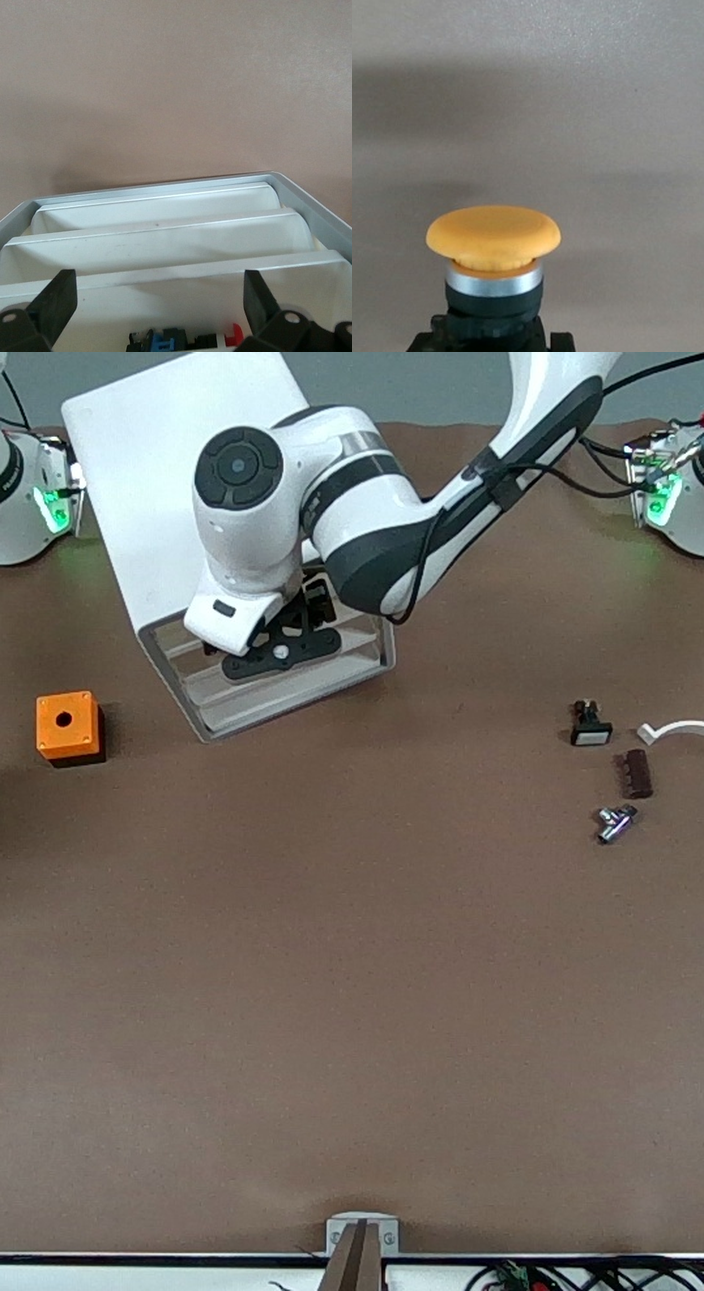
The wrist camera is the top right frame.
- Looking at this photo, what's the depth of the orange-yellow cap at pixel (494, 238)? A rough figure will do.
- Roughly 0.13 m from the viewpoint.
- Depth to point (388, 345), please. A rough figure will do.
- The depth is 0.22 m.
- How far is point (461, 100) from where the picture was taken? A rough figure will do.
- I'd estimate 0.20 m.
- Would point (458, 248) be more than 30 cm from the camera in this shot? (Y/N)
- N
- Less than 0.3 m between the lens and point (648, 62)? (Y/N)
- Y
